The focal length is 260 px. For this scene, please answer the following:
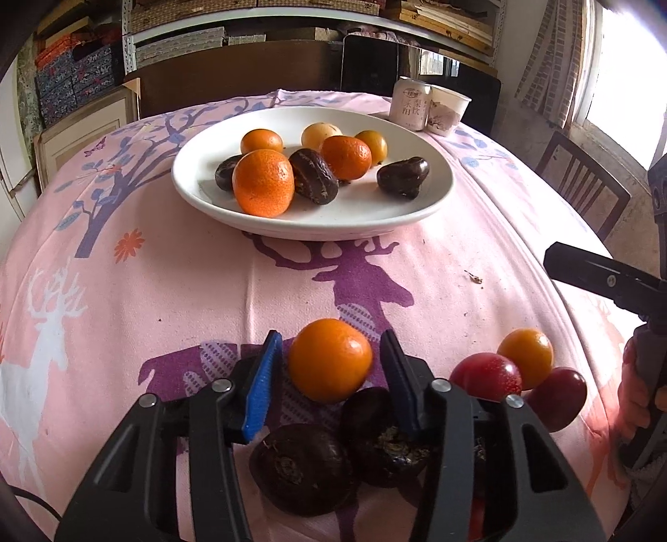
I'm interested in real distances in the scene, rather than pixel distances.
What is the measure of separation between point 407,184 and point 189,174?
0.578ft

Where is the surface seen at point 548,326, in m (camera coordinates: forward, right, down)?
(0.143, 0.170, 0.040)

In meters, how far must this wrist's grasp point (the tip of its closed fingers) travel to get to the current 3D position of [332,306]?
0.02

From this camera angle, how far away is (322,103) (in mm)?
407

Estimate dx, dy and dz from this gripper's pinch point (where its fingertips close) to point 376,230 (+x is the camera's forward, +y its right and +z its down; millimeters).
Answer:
(8, 26, -59)

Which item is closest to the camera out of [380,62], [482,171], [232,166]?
[232,166]

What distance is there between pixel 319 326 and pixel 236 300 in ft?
0.20

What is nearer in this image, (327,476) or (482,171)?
(327,476)

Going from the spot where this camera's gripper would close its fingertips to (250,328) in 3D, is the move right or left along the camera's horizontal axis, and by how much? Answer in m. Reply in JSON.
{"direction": "left", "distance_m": 0.042}

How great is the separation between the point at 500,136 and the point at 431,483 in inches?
67.80

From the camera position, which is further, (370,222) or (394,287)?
(394,287)

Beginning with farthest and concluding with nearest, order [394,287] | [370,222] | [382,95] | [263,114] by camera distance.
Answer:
1. [382,95]
2. [263,114]
3. [394,287]
4. [370,222]

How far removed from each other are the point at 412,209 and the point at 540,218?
0.669ft

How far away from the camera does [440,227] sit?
201 mm

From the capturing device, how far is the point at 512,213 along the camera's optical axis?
0.23m

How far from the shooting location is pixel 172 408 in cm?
6.6

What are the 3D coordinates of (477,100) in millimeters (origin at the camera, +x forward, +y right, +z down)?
(982, 795, -941)

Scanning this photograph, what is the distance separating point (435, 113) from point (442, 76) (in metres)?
2.13

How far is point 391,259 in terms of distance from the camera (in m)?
0.17

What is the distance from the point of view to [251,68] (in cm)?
75.2

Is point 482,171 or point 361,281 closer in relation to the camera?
point 361,281

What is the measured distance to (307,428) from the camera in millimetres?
87

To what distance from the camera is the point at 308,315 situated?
0.454 feet

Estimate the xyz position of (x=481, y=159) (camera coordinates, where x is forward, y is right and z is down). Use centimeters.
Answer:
(31.7, 23.3, -17.8)

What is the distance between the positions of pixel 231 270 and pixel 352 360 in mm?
97

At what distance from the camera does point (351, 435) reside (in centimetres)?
8.5

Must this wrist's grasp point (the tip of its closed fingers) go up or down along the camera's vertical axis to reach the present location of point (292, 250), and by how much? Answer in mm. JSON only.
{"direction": "up", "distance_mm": 50}
